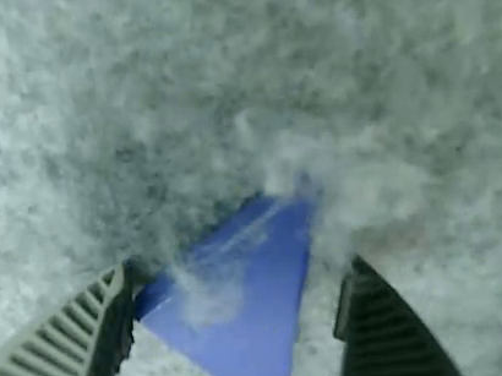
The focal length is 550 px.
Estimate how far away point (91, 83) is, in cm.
10.7
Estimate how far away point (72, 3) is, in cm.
10.0
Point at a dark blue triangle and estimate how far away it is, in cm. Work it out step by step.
Position in the image: (246, 304)
Edge pixels: (149, 284), (299, 308)
Apparent span = √((299 − 149)² + (308 − 284)²) = 152 px
True span ≈ 3.4 cm
Distance from the camera = focal length × true span / apparent span = 550 × 3.4 / 152 = 12.3 cm
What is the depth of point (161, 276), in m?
0.126
